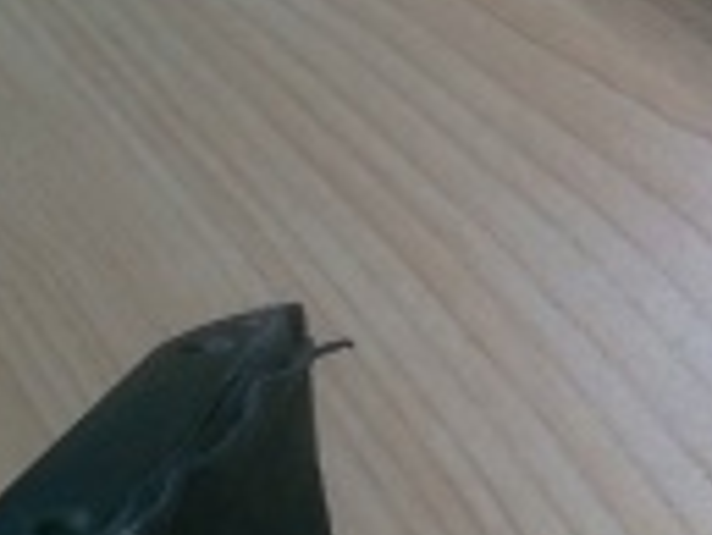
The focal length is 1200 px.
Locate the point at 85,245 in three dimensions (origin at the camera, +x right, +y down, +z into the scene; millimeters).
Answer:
(-48, -4, 243)

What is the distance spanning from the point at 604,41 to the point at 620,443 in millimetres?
77

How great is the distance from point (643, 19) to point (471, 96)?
3.4cm

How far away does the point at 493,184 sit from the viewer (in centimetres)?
20.7

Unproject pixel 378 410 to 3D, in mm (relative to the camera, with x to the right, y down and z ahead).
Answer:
(4, 23, 195)

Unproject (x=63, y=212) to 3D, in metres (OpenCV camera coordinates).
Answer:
(-0.054, -0.010, 0.251)

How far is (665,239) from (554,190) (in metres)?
0.023

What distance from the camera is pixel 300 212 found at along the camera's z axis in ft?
0.731

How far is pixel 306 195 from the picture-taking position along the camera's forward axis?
22.4cm

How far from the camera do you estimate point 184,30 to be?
10.31 inches

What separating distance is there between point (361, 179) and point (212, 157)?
0.111 feet

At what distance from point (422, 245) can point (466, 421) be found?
3.5cm

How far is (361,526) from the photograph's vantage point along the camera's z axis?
18.6 centimetres

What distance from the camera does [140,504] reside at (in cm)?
7.3

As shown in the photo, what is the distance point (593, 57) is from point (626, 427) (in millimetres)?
71

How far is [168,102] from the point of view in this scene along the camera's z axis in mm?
253

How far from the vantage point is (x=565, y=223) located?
0.644 feet

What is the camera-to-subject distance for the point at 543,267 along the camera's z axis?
19.4cm
